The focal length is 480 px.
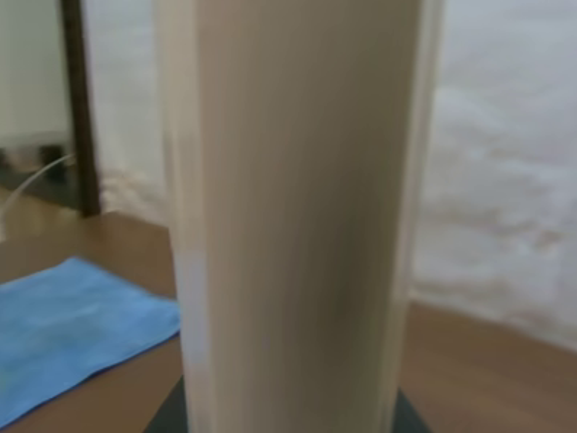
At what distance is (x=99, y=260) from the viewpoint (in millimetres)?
727

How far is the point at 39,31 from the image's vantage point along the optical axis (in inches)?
61.83

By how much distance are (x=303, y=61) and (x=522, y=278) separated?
502 mm

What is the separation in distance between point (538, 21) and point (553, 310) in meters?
0.27

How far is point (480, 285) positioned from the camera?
51.2cm

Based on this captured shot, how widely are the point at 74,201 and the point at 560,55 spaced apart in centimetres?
105.2

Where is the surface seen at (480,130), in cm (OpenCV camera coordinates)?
(19.3, -8.7, 47.9)

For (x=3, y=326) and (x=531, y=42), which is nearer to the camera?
(x=531, y=42)

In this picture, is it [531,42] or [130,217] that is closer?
[531,42]

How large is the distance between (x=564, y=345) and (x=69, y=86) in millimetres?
899

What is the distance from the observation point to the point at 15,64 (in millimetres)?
1532

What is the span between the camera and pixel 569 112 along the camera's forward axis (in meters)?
0.43

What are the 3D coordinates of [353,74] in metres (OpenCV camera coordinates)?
(0.006, -0.014, 0.047)

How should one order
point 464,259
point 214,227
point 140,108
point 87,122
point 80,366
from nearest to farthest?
point 214,227
point 80,366
point 464,259
point 140,108
point 87,122

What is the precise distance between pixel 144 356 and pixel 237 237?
0.47 m

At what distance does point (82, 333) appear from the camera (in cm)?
52.5

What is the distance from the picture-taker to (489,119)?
1.550ft

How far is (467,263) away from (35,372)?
1.486ft

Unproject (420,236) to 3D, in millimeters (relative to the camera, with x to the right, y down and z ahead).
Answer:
(150, 22, 545)

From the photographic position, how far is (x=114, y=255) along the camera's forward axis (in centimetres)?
75.2

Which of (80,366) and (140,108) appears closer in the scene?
(80,366)

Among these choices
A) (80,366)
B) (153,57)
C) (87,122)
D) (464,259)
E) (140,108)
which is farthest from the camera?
(87,122)

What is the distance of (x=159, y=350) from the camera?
493 mm
